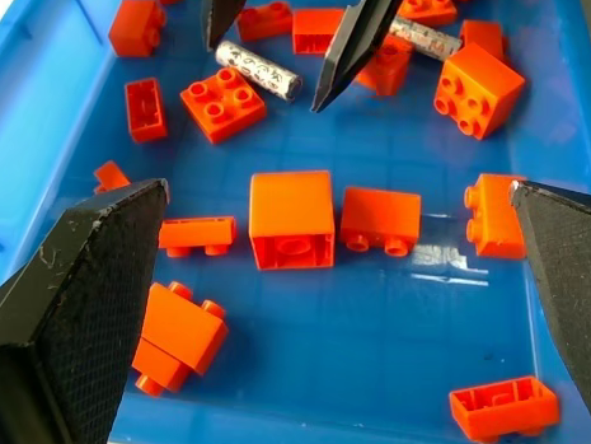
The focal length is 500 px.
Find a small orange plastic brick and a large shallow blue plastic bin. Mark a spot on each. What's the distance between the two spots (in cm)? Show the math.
Small orange plastic brick: pixel (290, 204), depth ~ 17.9 cm
Large shallow blue plastic bin: pixel (338, 365), depth ~ 17.5 cm
Gap in the image plane ~ 5.9 cm
Depth gap = 17.9 - 17.5 = 0.4 cm
Straight-line distance = sqrt(gap in the image plane**2 + depth gap**2) = sqrt(5.9**2 + 0.4**2) = 5.9 cm
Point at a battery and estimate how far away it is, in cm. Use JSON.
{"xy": [278, 80], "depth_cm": 23.3}
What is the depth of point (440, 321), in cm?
18.2
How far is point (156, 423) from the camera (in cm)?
12.3
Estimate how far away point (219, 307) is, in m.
0.179
